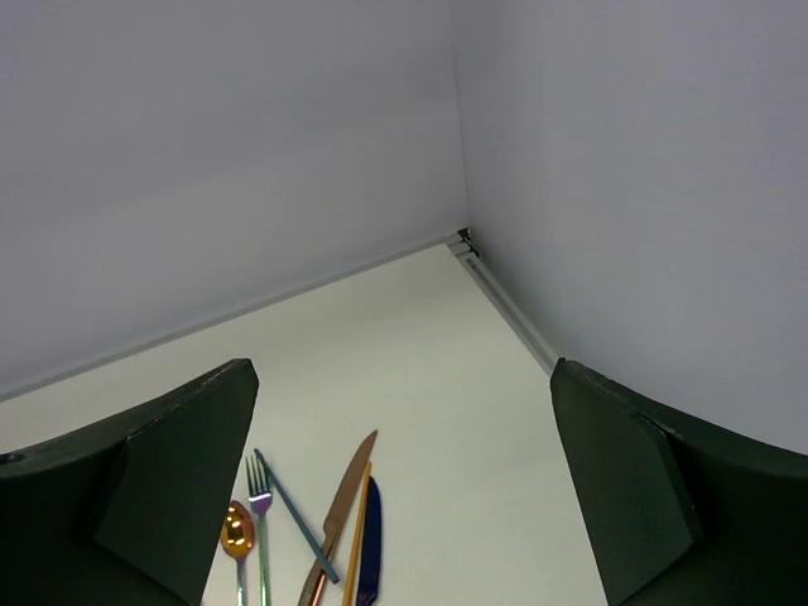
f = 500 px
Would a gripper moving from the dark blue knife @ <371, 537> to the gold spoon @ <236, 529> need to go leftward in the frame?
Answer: Yes.
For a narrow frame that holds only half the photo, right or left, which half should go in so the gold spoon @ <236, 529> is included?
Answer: Left.
